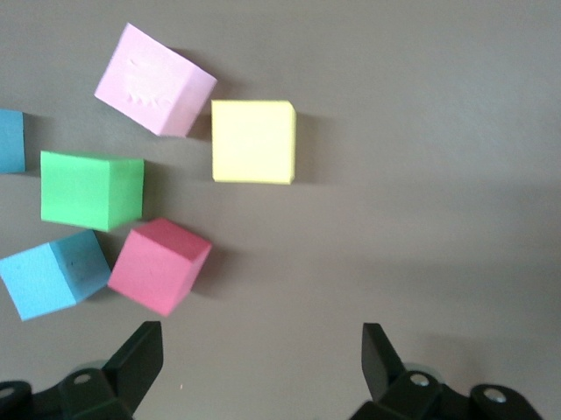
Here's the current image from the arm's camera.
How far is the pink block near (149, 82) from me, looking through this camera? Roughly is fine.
around 26 centimetres
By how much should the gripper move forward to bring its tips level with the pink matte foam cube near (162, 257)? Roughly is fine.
around 13 centimetres
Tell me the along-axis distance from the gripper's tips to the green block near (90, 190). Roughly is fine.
around 13 centimetres
